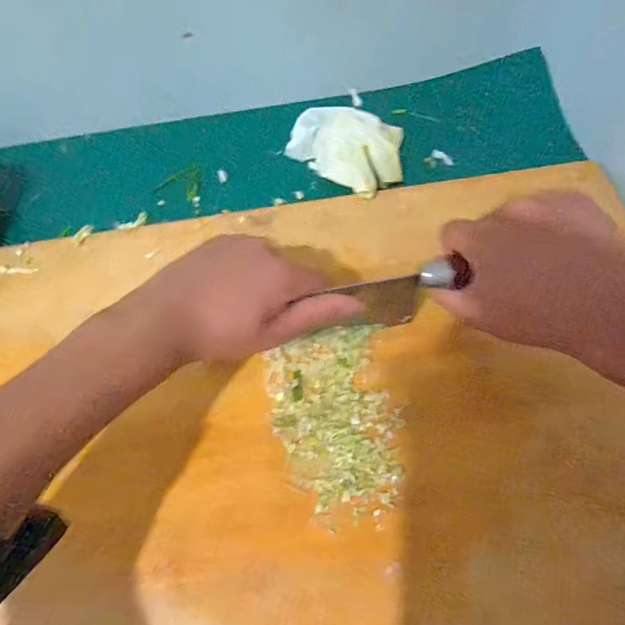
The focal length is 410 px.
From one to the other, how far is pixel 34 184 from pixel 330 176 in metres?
0.329

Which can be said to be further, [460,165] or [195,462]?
[460,165]

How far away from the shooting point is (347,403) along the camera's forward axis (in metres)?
0.325

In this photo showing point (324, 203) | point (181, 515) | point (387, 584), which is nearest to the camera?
point (387, 584)

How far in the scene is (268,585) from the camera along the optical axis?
0.904ft

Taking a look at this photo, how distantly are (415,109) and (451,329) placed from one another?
0.312 meters

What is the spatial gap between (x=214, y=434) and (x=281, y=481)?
0.064 m

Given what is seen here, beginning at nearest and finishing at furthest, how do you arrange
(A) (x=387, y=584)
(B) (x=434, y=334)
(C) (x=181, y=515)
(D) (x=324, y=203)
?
(A) (x=387, y=584), (C) (x=181, y=515), (B) (x=434, y=334), (D) (x=324, y=203)

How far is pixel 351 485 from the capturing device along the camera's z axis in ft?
0.972

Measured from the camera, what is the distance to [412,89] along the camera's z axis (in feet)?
1.703

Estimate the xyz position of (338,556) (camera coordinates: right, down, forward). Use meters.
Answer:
(0.018, 0.165, 0.279)

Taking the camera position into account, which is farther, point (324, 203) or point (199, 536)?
point (324, 203)

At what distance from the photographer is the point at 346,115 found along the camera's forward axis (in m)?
0.446

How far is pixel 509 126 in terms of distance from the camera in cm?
47.1

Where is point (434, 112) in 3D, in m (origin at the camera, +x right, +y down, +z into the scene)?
(0.149, -0.245, 0.503)

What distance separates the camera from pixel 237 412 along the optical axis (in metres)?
0.326

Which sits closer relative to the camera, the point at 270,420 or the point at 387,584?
the point at 387,584

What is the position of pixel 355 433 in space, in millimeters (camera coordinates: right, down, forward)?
(33, 92, 312)

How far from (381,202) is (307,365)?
0.623 ft

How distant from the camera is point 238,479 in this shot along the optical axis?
0.307 m

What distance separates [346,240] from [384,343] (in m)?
0.115

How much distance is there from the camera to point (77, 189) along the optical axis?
1.607 ft

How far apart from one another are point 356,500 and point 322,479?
0.028m
